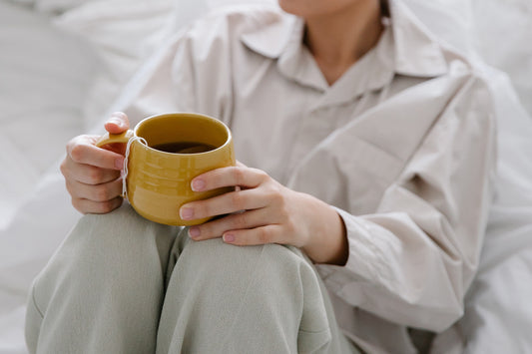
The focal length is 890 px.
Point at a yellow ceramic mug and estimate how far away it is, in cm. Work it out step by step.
Location: (172, 162)
Edges: (130, 202), (217, 120)
Size in pixels = √((217 − 130)² + (202 − 120)²) = 120 px
Actual size ≈ 11.0 cm
Depth = focal length × actual size ÷ size in pixels = 890 × 11.0 ÷ 120 = 81.6 cm
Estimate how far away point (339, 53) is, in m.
1.17
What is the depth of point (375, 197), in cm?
111.0
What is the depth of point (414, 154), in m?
1.09
